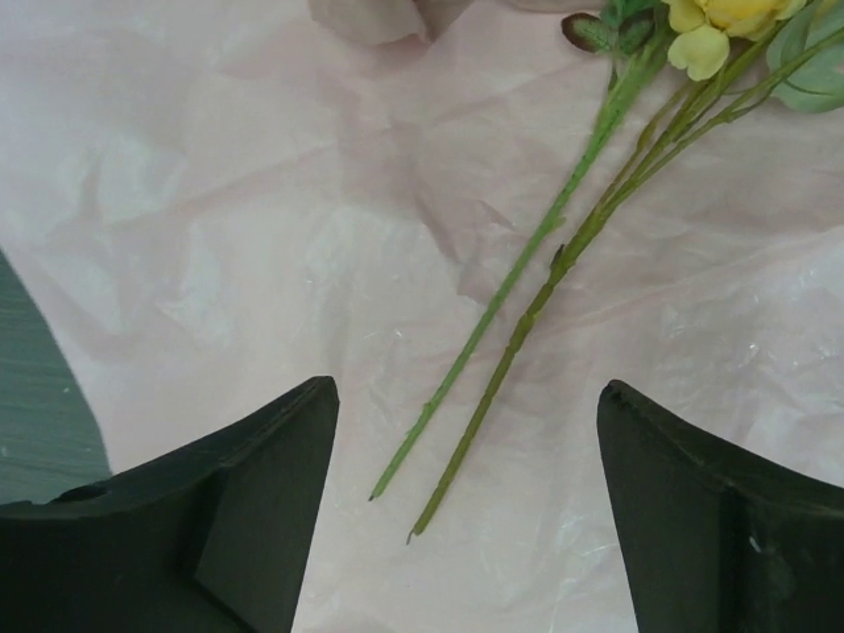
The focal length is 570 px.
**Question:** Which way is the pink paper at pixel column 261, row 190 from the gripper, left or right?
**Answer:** left

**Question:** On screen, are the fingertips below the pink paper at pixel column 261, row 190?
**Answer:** yes

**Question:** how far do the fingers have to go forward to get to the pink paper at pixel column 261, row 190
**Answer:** 181 mm

